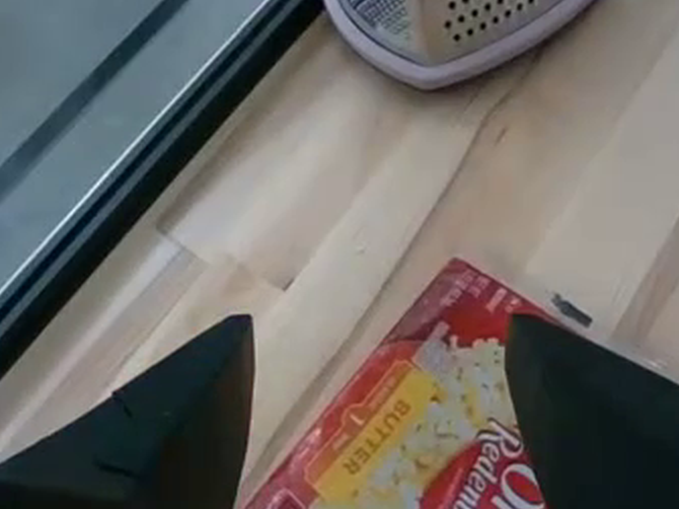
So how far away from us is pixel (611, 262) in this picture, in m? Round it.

0.28

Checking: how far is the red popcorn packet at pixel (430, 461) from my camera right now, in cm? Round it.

25

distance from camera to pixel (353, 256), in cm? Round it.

31

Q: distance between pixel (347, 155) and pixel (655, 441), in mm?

281

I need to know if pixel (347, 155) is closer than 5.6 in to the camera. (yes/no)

No

